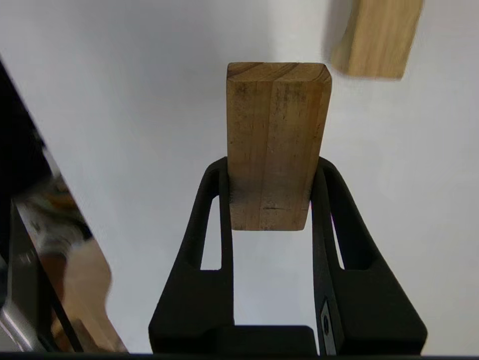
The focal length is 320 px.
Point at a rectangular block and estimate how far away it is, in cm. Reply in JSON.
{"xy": [278, 91], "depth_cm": 9.9}
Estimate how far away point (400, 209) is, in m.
0.261
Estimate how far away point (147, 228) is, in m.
0.248
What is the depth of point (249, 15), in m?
0.185
